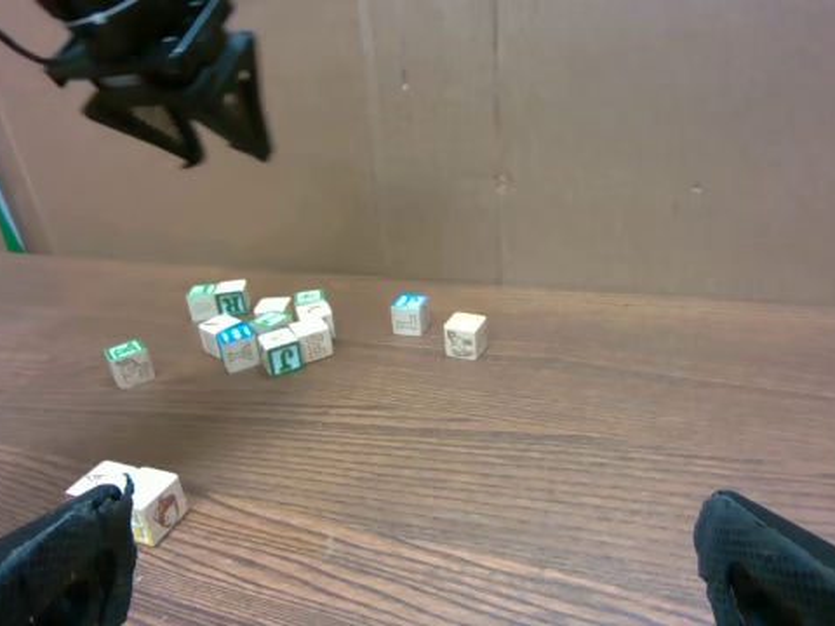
From the tips of the fingers, how far is it to the small cube at pixel (465, 327)? Answer: approx. 40cm
Is the separation between the spoon-marked cube at pixel (280, 346) and the tool tip below 30cm? Answer: no
The pale cube at pixel (312, 329) is on the left or the right of the end effector? Answer: left
How far is it, along the gripper's heading, from the fingertips to the pale cube at pixel (312, 329)? Answer: approx. 39cm
